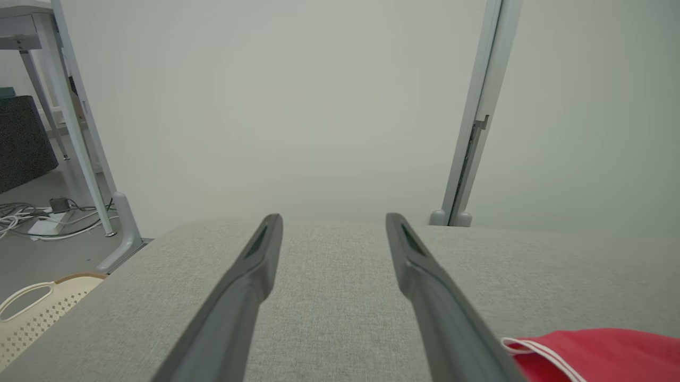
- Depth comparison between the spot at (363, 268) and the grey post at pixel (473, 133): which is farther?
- the grey post at pixel (473, 133)
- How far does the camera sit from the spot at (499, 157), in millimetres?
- 670 millimetres
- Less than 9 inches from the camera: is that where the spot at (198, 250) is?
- nope
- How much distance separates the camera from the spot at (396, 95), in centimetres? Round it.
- 63 centimetres
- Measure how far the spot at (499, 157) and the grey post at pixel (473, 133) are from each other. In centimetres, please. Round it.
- 10 centimetres
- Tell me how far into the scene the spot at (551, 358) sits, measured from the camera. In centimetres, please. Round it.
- 16 centimetres
